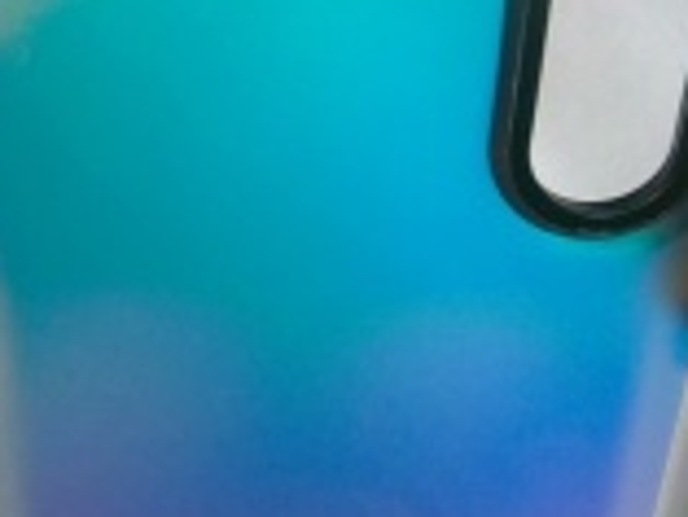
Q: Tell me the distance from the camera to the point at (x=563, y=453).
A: 10.0 centimeters
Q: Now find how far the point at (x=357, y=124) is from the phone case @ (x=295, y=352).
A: 2.4 centimeters
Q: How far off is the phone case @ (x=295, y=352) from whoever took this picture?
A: 9.4 centimeters
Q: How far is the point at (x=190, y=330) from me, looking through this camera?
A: 9.2 centimeters
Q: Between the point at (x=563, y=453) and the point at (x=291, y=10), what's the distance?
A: 5.2 centimeters
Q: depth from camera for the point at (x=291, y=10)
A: 7.8 centimeters
